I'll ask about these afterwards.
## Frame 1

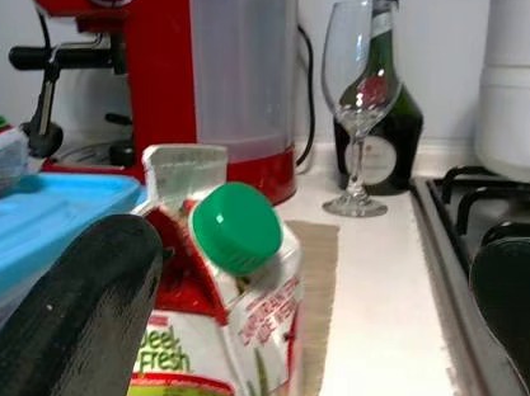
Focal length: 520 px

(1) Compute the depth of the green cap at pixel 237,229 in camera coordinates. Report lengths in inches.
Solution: approximately 6.0 inches
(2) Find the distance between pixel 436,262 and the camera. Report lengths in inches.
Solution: approximately 13.9 inches
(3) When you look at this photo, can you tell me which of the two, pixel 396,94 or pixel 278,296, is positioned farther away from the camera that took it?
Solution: pixel 396,94
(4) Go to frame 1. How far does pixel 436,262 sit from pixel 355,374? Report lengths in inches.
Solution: approximately 5.8 inches
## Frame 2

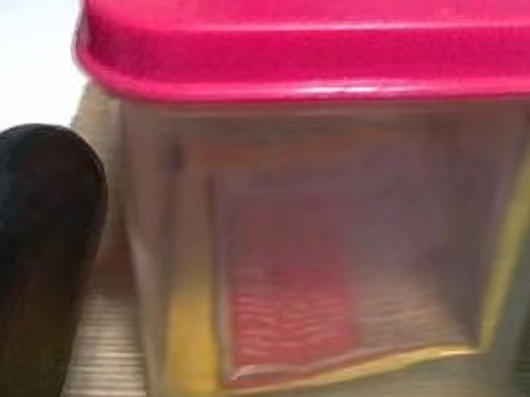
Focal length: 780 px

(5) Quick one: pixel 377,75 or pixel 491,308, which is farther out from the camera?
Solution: pixel 491,308
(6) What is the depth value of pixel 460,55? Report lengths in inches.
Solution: approximately 2.9 inches
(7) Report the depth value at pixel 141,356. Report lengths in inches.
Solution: approximately 4.5 inches
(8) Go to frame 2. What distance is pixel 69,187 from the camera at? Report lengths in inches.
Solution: approximately 3.5 inches
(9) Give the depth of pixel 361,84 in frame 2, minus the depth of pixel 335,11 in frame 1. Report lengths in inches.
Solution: -15.4 inches
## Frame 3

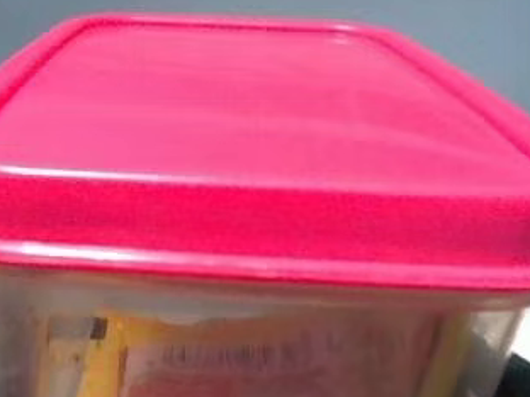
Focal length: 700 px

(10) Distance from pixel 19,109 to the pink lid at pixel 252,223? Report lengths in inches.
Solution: approximately 1.3 inches
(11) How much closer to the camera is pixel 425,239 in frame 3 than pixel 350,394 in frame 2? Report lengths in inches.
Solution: 1.7 inches
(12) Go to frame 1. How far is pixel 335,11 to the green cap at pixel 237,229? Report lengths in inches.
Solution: approximately 14.3 inches
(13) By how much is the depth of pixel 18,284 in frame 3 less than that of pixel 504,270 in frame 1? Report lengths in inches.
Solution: 1.3 inches
